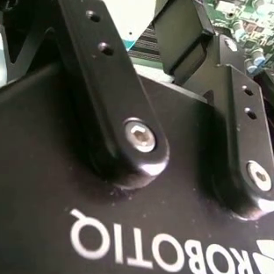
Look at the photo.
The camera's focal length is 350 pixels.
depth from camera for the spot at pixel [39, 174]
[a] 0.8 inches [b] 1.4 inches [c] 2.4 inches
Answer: [c]
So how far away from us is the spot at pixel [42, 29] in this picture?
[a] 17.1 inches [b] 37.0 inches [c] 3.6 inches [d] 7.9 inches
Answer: [c]
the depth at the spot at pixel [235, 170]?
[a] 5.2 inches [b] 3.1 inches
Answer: [b]
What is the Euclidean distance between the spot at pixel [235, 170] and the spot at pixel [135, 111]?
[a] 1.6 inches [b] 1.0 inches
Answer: [b]
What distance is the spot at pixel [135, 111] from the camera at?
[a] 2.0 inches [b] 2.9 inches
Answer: [b]
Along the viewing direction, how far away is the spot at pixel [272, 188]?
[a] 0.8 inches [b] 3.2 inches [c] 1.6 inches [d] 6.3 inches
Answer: [b]
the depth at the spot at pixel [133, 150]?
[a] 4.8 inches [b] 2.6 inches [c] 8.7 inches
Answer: [b]
